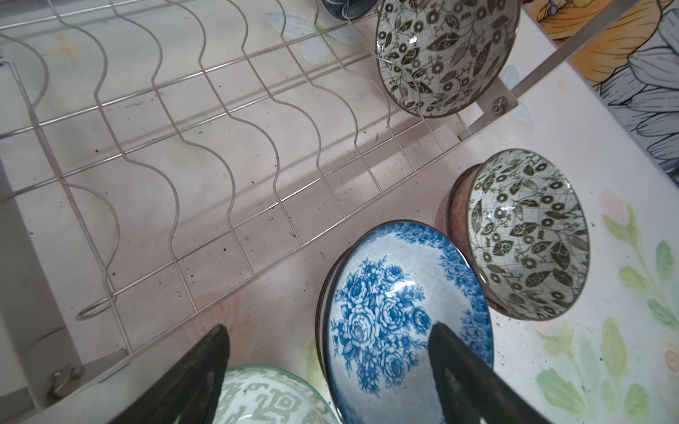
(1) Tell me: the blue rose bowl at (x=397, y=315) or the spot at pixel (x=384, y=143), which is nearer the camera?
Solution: The blue rose bowl at (x=397, y=315).
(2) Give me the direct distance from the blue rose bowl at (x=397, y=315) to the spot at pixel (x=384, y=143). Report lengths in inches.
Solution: 6.3 in.
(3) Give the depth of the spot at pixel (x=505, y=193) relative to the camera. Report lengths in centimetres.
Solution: 22.0 cm.
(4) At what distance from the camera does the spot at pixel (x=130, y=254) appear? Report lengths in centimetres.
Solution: 18.5 cm.
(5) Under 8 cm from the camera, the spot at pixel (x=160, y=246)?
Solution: No.
